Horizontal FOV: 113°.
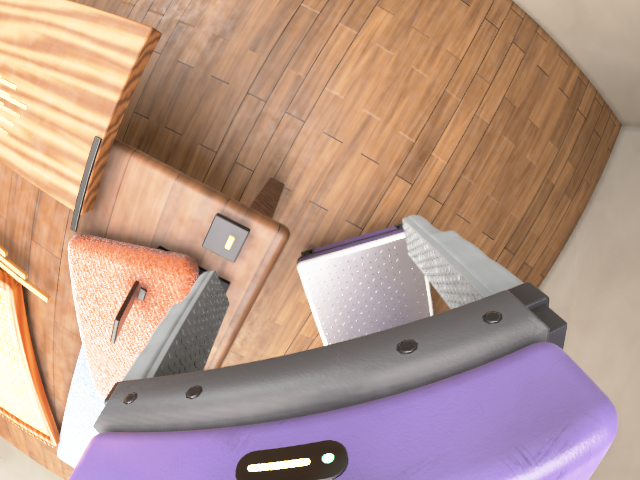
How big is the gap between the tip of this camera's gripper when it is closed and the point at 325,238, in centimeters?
125.7

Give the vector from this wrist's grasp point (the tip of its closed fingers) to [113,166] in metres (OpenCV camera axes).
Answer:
(-0.443, -0.173, 0.410)

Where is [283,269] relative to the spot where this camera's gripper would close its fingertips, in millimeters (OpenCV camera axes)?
(-163, 122, 1294)

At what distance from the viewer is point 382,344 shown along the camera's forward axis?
0.225 feet

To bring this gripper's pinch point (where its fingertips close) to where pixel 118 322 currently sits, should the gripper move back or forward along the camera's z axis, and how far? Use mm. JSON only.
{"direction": "forward", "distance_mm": 290}

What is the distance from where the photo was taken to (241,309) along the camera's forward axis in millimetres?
716

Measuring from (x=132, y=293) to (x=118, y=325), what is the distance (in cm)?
8.9

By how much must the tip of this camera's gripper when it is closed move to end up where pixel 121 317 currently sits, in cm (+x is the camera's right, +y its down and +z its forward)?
(-34.4, 12.3, 30.3)

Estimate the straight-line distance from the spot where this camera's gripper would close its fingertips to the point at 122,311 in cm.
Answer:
48.2

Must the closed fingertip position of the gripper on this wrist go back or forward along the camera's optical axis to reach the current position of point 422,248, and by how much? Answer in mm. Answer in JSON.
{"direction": "back", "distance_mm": 36}

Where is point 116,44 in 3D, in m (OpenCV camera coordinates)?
(-0.398, -0.382, 0.468)

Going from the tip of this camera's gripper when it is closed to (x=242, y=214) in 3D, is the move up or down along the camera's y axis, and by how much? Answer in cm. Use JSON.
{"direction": "up", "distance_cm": 6.5}

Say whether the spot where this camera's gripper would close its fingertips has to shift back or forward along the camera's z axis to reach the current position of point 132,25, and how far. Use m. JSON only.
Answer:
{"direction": "forward", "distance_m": 0.274}

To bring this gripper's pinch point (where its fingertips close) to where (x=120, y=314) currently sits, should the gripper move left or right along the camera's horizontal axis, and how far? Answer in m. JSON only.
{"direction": "left", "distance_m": 0.347}

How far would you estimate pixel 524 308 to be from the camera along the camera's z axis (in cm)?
6.3

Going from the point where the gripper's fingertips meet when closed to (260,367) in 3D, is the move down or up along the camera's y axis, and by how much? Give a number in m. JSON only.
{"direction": "down", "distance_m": 0.017}

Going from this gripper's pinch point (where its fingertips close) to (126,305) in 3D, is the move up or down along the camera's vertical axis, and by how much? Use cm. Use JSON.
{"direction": "down", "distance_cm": 10.7}

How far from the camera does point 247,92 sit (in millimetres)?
1223
